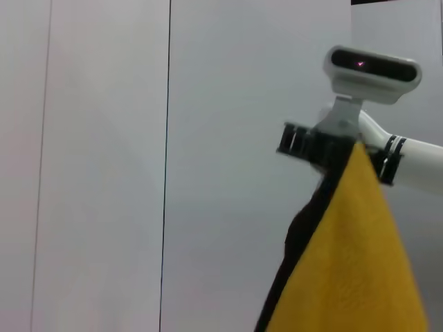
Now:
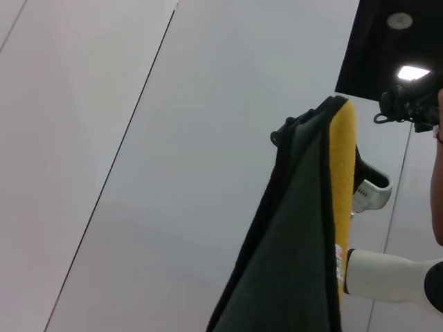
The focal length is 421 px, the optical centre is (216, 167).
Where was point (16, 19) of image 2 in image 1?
[48, 89]
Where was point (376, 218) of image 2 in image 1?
[432, 126]
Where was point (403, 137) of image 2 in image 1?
[438, 33]
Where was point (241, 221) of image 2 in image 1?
[300, 185]
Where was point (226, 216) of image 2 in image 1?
[285, 185]
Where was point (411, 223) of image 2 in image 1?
out of view
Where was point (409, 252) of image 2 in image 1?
out of view
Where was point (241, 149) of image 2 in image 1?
[279, 117]
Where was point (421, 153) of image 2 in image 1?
out of view
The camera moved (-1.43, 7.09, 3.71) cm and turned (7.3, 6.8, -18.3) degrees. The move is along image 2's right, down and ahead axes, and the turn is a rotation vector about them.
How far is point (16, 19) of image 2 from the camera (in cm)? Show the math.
Same point in image 1: (48, 89)
Lens distortion: small
Corrected for the turn = (48, 89) rotated by (-7.3, -6.8, 18.3) degrees = (19, 82)
Parallax in y = 82 − 19 = 63 px
Pixels from centre = 82 − 167 = -85 px
Depth = (focal length × move down − pixels from centre × move ahead) / parallax = (421 × 7.09 − (-85) × 3.71) / 63 = (2984.89 − (-315.35)) / 63 = 3300.24 / 63 = 52.4 cm
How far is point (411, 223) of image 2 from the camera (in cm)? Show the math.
Same point in image 1: out of view, so can't triangulate
Depth ≈ 133.9 cm
